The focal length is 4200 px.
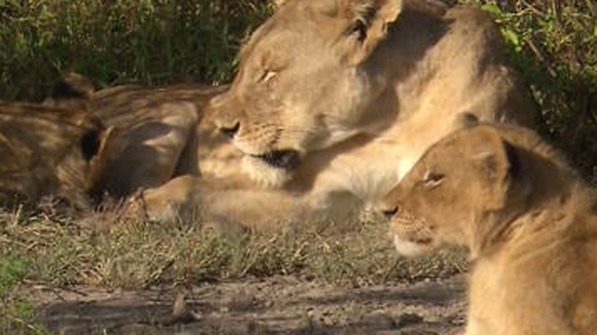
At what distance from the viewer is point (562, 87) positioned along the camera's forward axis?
17857 mm

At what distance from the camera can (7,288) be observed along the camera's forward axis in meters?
13.1

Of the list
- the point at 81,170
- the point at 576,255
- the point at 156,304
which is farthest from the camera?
the point at 81,170

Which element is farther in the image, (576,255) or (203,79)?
(203,79)

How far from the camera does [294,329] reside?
1367 centimetres

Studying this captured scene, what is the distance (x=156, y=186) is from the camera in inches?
678

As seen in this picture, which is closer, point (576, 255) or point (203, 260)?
point (576, 255)

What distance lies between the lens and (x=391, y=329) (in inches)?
542

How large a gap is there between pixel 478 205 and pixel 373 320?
1.72 m

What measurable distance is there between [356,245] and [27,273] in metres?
1.69

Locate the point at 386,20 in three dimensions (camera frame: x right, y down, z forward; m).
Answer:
(0.33, -0.56, 15.97)

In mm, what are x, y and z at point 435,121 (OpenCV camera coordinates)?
(527, -178, 16202)

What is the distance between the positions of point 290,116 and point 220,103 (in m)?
0.58

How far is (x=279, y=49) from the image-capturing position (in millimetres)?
16374

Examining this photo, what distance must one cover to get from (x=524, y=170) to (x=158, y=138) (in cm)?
515

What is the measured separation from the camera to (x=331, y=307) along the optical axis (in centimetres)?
1441

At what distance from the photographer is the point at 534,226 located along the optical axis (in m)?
12.3

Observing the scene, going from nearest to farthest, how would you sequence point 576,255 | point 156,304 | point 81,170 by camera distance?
1. point 576,255
2. point 156,304
3. point 81,170

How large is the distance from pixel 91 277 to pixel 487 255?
271 centimetres

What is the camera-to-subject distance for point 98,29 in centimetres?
1873

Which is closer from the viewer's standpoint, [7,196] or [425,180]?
[425,180]

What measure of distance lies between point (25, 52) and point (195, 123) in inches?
56.8

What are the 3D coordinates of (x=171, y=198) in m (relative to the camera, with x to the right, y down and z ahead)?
(-0.50, 0.12, 16.69)
